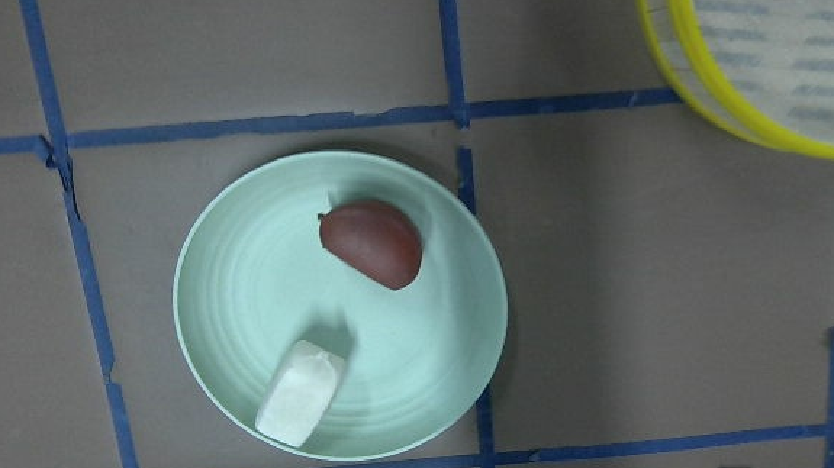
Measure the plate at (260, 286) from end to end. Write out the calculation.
Physical span ≈ 20.1 cm
Edge pixels: (173, 305), (506, 305)
Apparent span = 506 − 173 = 333 px
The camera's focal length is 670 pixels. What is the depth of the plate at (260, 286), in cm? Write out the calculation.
Distance from the camera = focal length × physical span ÷ apparent span = 670 × 20.1 ÷ 333 = 40.4 cm
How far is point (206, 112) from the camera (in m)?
0.402
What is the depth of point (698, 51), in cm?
34.0
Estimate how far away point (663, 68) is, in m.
0.397
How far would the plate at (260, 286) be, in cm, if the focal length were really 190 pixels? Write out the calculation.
Distance from the camera = focal length × physical span ÷ apparent span = 190 × 20.1 ÷ 333 = 11.5 cm
